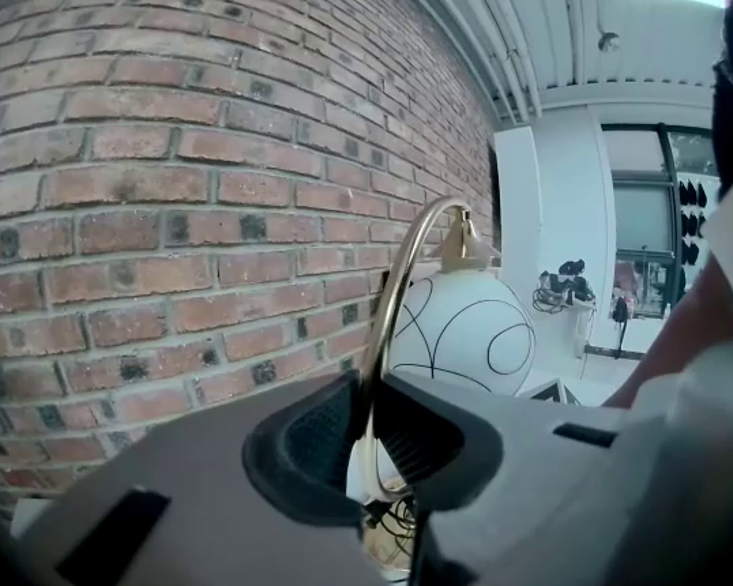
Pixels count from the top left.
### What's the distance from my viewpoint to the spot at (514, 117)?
About 142cm

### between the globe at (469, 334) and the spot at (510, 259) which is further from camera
The spot at (510, 259)

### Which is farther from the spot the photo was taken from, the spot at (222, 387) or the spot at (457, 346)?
The spot at (222, 387)

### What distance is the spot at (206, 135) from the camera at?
About 19cm

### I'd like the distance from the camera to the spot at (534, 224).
About 102cm

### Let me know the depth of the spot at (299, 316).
About 35cm

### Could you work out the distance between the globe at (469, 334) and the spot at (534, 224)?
About 139cm

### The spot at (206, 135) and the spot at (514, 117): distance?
About 268cm

